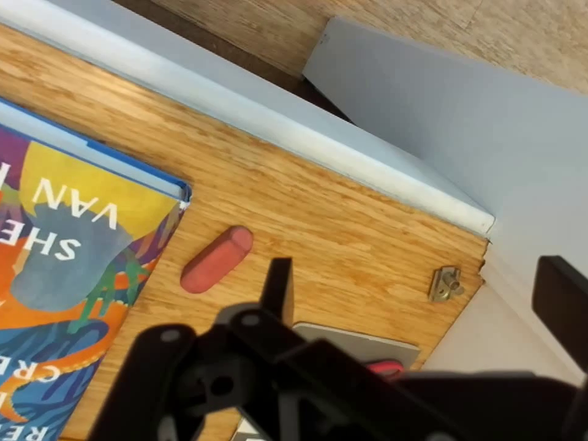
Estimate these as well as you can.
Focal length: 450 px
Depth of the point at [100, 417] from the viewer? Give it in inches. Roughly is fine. about 3 inches
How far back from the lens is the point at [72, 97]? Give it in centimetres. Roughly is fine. about 26 centimetres
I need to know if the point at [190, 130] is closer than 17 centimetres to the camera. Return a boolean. false
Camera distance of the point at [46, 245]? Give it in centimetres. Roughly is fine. about 26 centimetres
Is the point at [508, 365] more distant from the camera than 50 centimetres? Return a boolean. false
